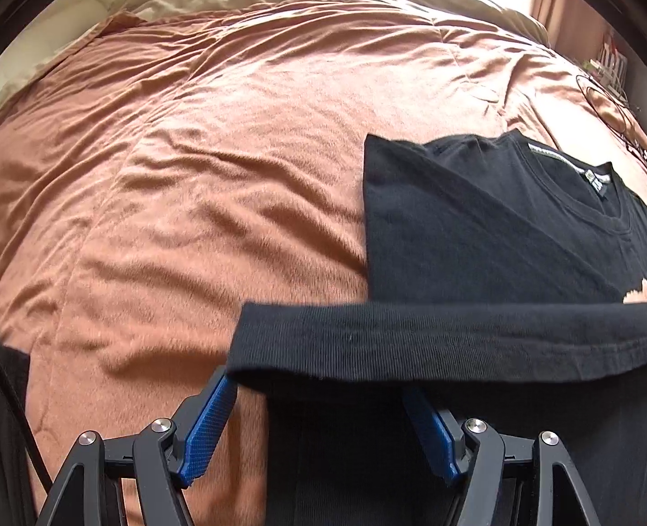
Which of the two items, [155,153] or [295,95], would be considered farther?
[295,95]

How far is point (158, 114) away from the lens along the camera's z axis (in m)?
0.256

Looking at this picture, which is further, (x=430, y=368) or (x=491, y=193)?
(x=491, y=193)

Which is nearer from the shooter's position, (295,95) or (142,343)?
(142,343)

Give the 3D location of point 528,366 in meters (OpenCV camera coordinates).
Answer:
(0.078, 0.035, 0.078)

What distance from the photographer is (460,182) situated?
157 millimetres

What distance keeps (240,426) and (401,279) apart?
100mm

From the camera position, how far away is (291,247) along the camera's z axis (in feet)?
0.473

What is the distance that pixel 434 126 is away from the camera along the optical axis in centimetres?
21.3

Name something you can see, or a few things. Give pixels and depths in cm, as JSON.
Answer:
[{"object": "brown blanket", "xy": [179, 185], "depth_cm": 18.3}, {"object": "black shirt", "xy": [473, 235], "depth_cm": 14.2}]

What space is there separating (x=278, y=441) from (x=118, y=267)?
14.6 centimetres

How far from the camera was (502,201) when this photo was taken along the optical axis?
0.503 ft

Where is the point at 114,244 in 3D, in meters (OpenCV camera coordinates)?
(-0.149, -0.018, 0.158)

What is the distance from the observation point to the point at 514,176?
170 millimetres

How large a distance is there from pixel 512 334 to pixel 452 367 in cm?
3.1

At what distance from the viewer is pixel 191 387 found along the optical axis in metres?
0.110

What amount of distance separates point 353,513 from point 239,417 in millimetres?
65

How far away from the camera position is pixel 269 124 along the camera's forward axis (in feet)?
0.701
